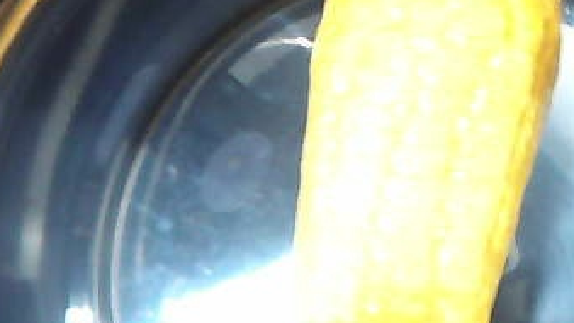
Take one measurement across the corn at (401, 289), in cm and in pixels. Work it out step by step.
Physical size ~ 3.0 cm
Edge pixels: (296, 279), (494, 298)
Size in pixels = sqrt((494 - 296)**2 + (298 - 279)**2) = 199 px
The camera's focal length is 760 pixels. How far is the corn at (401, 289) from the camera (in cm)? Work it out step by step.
Distance = focal length * physical size / size in pixels = 760 * 3.0 / 199 = 11.5 cm
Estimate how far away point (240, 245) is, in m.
0.171
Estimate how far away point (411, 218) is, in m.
0.112
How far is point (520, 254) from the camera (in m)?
0.165
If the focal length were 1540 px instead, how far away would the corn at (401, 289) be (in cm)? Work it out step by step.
Distance = focal length * physical size / size in pixels = 1540 * 3.0 / 199 = 23.2 cm
